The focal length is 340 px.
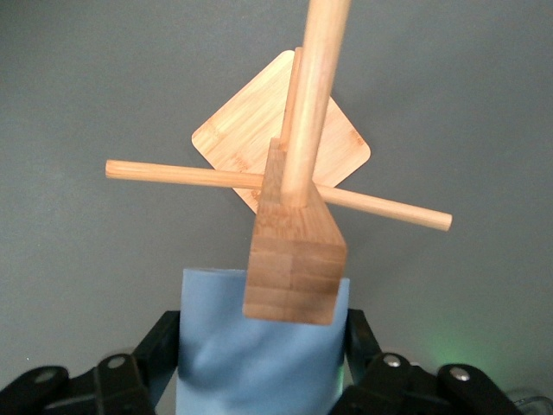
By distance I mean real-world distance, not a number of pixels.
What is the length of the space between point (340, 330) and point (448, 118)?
1.218ft

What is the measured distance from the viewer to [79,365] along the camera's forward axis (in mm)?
498

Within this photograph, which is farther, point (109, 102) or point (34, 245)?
point (34, 245)

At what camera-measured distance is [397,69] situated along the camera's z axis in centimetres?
39.3

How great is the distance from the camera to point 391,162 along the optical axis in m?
0.424

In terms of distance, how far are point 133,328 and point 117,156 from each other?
25.0 cm

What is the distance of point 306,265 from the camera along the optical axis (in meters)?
0.086

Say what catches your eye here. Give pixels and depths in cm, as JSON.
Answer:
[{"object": "cup", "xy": [260, 354], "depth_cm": 12.0}]

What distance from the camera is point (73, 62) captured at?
0.383 m

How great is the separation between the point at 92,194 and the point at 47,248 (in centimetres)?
10.3

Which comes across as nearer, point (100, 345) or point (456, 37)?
point (456, 37)

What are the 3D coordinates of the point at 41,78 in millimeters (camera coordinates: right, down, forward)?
(-278, -152, 386)

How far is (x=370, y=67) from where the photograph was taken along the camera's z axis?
39.2 cm

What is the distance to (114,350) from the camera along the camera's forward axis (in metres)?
0.492

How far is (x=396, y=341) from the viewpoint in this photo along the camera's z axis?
1.640 feet

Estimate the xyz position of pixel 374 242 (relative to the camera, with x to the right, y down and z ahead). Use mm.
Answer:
(130, 46, 454)

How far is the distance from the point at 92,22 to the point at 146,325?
0.394 m

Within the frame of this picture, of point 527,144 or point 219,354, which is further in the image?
point 527,144
